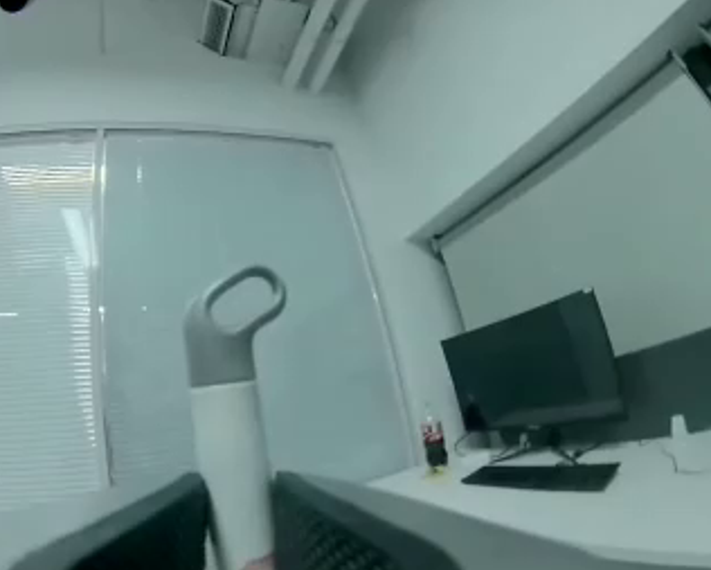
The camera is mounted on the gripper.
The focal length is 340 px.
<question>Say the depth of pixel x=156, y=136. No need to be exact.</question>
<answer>Roughly 1.26 metres.</answer>
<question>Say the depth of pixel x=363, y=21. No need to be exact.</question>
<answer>Roughly 1.85 metres.</answer>
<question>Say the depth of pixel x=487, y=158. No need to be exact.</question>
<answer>Roughly 1.33 metres.</answer>
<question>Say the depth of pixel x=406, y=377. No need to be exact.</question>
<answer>Roughly 1.43 metres.</answer>
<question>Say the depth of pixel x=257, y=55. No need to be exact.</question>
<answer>Roughly 1.74 metres.</answer>
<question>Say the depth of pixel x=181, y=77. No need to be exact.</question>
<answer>Roughly 1.45 metres.</answer>
